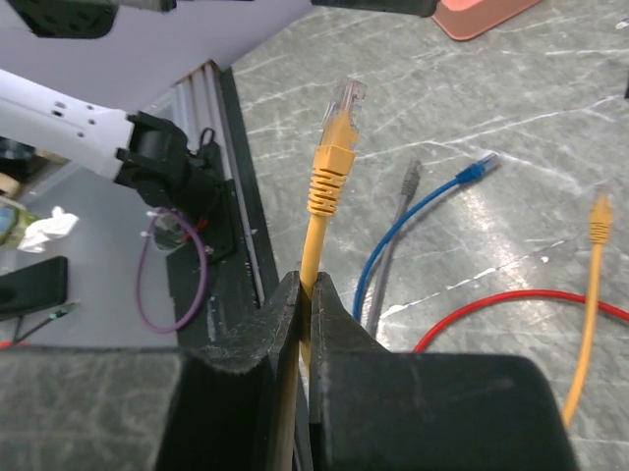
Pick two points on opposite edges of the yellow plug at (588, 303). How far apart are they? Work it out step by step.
Actual size ≈ 18.5 cm
Edge pixels: (573, 415), (604, 194)
Size in pixels = √((604 − 573)² + (415 − 194)²) = 223 px
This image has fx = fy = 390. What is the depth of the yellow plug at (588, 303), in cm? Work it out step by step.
Distance = focal length × actual size ÷ size in pixels = 390 × 18.5 ÷ 223 = 32.4 cm
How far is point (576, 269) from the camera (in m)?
0.321
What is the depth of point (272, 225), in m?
0.486
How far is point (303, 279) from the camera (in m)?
0.130
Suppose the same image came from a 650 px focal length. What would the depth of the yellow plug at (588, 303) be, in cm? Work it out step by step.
Distance = focal length × actual size ÷ size in pixels = 650 × 18.5 ÷ 223 = 53.9 cm
